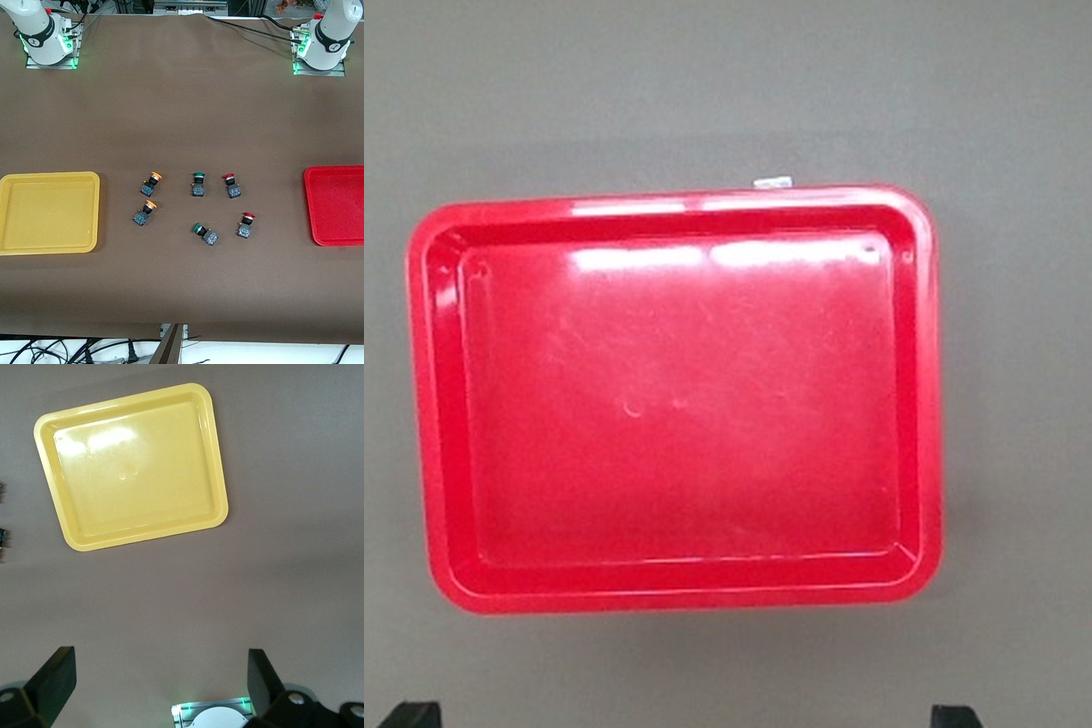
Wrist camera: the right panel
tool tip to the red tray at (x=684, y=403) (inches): 15.9
